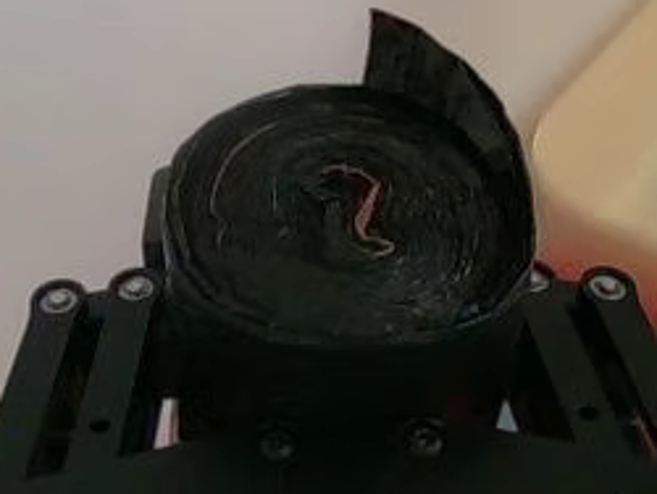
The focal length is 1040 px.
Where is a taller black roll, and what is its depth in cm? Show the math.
Location: (348, 224)
Edges: (163, 230), (530, 208)
Span in pixels = sqrt((530 - 163)^2 + (230 - 208)^2) = 368 px
Physical span: about 5.1 cm
Depth = focal length * physical span / span in pixels = 1040 * 5.1 / 368 = 14.4 cm
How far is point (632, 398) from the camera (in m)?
0.139
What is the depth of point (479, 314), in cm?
13.2
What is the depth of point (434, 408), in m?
0.131
